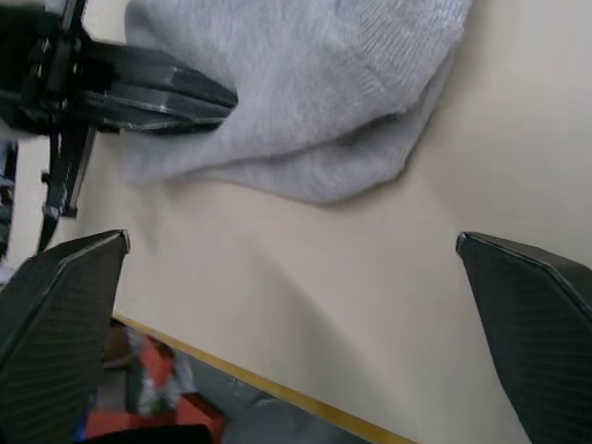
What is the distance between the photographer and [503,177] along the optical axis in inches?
4.04

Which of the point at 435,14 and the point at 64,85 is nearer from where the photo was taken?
the point at 435,14

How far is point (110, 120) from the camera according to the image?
0.171 metres

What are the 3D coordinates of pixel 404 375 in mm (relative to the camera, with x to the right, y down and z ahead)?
(27, 38, 114)

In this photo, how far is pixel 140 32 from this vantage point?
0.182 m

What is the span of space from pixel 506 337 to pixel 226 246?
0.113 m

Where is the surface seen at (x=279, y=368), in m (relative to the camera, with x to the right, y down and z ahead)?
(-0.005, 0.048, 0.149)

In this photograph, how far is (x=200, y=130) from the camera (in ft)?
0.550

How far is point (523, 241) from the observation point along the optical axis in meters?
0.102

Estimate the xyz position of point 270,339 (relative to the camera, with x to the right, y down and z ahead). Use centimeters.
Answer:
(-0.9, 4.0, 15.3)

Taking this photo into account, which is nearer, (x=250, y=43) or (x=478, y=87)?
(x=478, y=87)

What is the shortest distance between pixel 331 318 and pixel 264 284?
0.032 m

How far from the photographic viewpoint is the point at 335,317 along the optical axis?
13.3 centimetres

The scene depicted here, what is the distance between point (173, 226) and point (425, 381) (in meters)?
0.136

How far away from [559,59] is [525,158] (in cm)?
2.2

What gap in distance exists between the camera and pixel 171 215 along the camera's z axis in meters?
0.208

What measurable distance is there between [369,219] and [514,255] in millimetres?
46

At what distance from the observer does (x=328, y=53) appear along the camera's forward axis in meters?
0.103

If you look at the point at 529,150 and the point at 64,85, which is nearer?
the point at 529,150

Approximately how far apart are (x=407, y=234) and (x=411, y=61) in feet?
0.139

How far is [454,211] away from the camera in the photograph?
0.354 feet
